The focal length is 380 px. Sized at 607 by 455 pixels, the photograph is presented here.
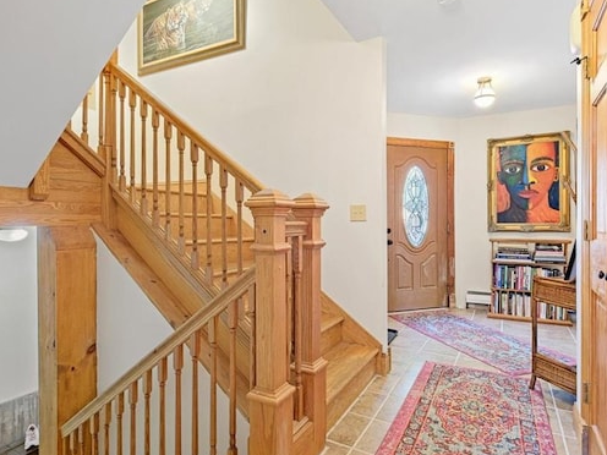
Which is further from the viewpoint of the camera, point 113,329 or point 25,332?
point 25,332

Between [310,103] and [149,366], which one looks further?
[310,103]

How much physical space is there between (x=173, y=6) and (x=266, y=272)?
10.4 feet

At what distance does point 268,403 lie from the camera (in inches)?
57.6

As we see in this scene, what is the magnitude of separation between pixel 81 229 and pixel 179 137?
0.93 metres

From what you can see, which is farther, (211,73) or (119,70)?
(211,73)

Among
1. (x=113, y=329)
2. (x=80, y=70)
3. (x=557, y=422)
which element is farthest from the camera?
(x=113, y=329)

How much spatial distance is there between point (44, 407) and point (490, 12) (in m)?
3.83

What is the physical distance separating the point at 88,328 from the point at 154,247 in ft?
2.25

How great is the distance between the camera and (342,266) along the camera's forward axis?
287 centimetres

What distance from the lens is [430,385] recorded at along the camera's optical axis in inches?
96.8

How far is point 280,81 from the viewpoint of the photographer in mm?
3009

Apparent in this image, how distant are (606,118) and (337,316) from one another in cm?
201

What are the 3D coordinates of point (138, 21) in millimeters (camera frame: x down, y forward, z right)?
(-1991, 3700, -1587)

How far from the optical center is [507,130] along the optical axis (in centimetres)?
453

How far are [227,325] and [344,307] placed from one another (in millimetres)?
1100

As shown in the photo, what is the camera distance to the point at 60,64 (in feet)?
5.11

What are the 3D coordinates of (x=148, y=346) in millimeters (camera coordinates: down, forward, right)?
(729, 2287, -941)

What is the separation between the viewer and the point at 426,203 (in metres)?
4.71

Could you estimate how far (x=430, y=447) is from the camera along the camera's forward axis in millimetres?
1791

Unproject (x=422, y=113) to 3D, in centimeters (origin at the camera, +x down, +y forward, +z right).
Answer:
(-140, 461, 147)

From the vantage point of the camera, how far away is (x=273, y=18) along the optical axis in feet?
9.88

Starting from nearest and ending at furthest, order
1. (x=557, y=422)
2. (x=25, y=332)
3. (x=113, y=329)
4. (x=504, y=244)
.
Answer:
1. (x=557, y=422)
2. (x=113, y=329)
3. (x=25, y=332)
4. (x=504, y=244)
